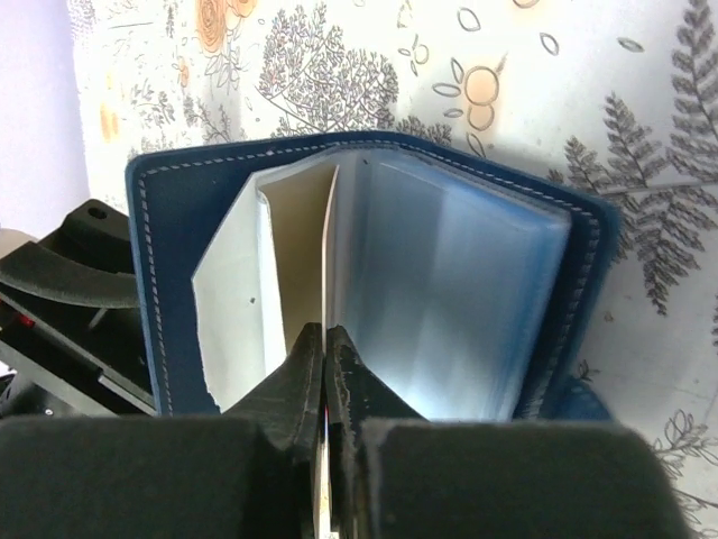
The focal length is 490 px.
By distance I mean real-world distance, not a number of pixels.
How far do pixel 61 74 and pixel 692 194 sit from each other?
647 mm

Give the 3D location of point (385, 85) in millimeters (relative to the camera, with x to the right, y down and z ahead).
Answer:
(8, -60, 159)

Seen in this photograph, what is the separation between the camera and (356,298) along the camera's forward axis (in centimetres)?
15.0

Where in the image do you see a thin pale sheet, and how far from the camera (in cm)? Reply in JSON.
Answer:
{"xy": [309, 258], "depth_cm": 13.9}

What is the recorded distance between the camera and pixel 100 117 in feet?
1.541

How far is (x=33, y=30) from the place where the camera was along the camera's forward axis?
514 mm

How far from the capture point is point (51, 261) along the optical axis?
17.1 centimetres

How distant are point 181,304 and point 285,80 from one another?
0.114 metres

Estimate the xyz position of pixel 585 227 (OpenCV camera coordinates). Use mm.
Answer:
(48, -9, 106)

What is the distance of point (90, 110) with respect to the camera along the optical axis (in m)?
0.500

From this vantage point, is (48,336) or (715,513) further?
(48,336)

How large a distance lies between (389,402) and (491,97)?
0.284 ft

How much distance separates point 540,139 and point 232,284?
8.9cm

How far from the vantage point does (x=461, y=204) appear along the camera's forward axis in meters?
0.116

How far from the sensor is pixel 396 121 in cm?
15.8

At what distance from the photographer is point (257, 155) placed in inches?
5.36

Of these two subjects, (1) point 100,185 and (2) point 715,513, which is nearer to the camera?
(2) point 715,513

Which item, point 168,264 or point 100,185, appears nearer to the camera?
point 168,264
